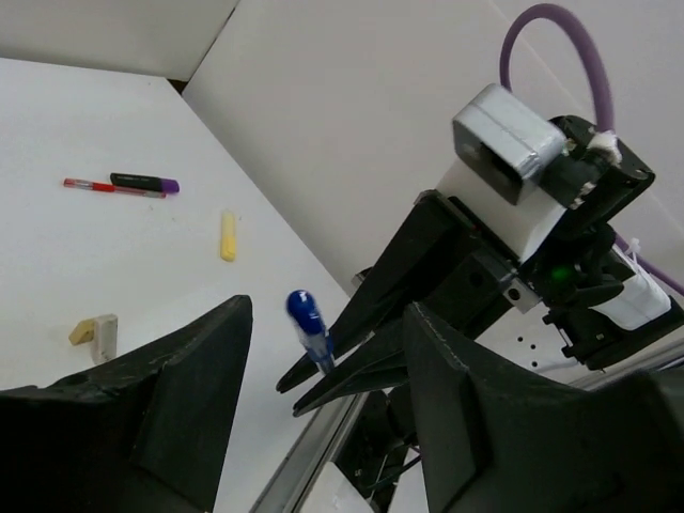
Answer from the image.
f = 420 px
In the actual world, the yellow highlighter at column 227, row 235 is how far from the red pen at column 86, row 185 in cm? roughly 22.0 centimeters
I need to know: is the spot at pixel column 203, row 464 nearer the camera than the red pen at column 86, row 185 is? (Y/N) Y.
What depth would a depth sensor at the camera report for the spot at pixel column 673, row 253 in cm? 68.0 centimeters, roughly.
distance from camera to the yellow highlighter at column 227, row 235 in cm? 71.3 centimeters or so.
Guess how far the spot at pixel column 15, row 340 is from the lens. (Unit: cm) It's 40.5 centimeters away.
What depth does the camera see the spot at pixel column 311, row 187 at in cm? That's 91.5 centimeters.
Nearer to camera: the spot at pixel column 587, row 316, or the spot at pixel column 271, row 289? The spot at pixel column 587, row 316.
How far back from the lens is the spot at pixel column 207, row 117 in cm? Estimated at 96.1 centimeters.
